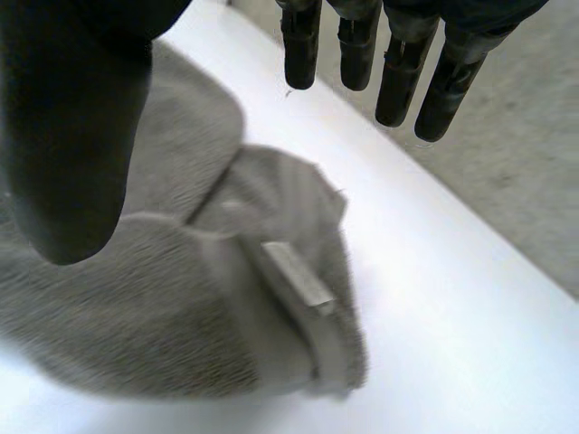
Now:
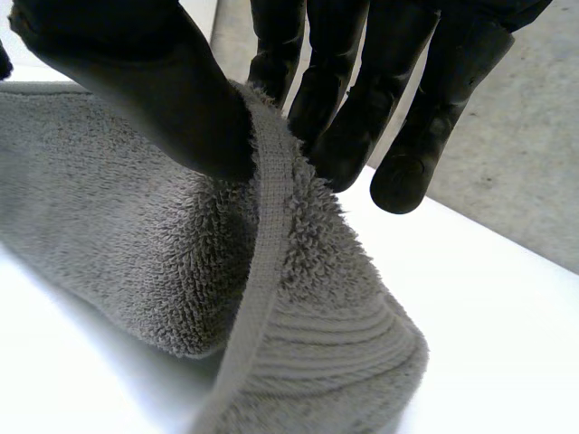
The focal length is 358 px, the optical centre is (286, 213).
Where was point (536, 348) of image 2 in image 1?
[509, 367]
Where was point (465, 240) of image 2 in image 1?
[465, 237]
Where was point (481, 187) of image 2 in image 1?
[496, 184]
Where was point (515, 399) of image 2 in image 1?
[479, 419]
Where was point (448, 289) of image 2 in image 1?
[438, 290]
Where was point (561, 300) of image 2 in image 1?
[543, 317]
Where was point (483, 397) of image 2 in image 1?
[450, 413]
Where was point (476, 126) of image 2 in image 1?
[511, 119]
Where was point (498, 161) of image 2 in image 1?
[521, 161]
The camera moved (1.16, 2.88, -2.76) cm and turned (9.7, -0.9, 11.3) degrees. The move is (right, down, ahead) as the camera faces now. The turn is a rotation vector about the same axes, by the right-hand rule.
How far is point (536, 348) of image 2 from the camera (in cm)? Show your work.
Match in image 1: (509, 367)
Lens distortion: small
Corrected for the turn = (509, 367) rotated by (-9.7, 0.9, -11.3) degrees = (571, 393)
Parallax in y = 393 - 348 = 45 px
Pixels from centre = 393 - 213 = 180 px
Depth = (focal length * move down - pixels from centre * move ahead) / parallax = (358 * 2.88 - 180 * (-2.76)) / 45 = (1031.04 - (-496.8)) / 45 = 1527.84 / 45 = 34.0 cm
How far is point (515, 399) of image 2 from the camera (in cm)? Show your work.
Match in image 1: (479, 419)
Lens distortion: small
Corrected for the turn = (479, 419) rotated by (-9.7, 0.9, -11.3) degrees = (557, 461)
Parallax in y = 461 - 399 = 62 px
Pixels from centre = 461 - 213 = 248 px
Depth = (focal length * move down - pixels from centre * move ahead) / parallax = (358 * 2.88 - 248 * (-2.76)) / 62 = (1031.04 - (-684.48)) / 62 = 1715.52 / 62 = 27.7 cm
